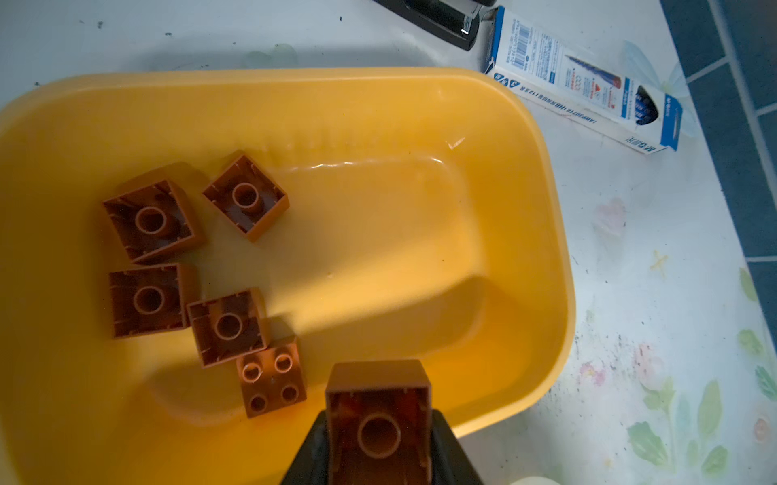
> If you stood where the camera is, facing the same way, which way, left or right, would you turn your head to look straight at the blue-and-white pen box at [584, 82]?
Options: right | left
right
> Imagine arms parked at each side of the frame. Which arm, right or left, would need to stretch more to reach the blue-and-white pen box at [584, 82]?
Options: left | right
left
